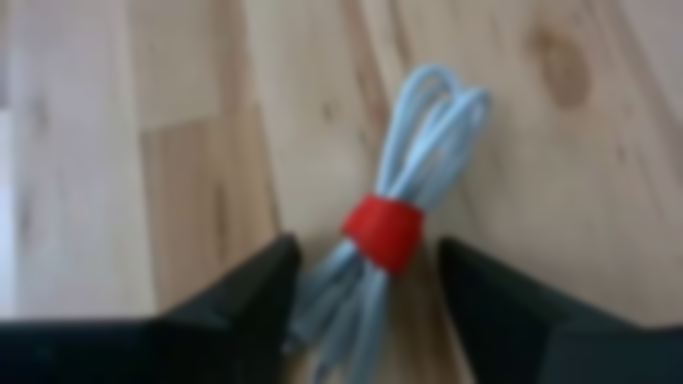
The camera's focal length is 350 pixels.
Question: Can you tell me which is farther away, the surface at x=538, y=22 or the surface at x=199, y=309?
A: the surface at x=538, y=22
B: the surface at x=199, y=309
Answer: A

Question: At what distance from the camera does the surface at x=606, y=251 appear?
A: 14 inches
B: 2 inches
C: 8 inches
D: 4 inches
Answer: D

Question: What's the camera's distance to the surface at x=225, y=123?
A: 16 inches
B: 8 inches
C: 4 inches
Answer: C

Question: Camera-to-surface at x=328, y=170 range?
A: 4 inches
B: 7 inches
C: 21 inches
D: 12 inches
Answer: A

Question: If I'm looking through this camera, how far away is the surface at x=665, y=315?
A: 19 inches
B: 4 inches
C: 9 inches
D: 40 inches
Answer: B

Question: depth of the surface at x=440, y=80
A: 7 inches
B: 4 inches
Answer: B

